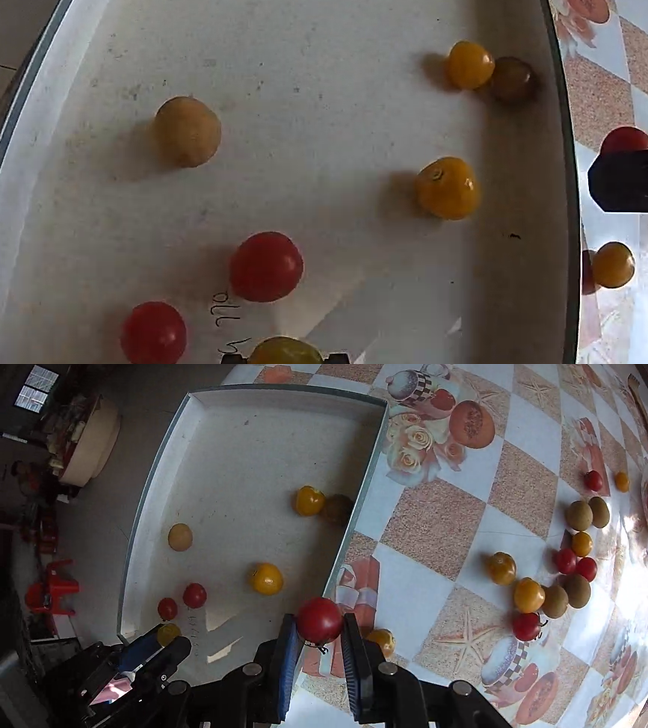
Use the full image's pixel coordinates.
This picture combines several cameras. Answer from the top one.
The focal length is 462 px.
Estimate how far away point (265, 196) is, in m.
0.169
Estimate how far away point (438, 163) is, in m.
0.163
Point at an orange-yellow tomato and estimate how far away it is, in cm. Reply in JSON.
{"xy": [447, 188], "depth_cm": 15.8}
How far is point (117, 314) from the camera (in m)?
0.155
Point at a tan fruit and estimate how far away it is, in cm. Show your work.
Pixel: (187, 130)
Edges: (170, 165), (201, 101)
Span in the image = sqrt((201 - 170)^2 + (165 - 101)^2) = 71 px
True span ≈ 2.4 cm
Distance = focal length * true span / span in the image = 462 * 2.4 / 71 = 15.6 cm
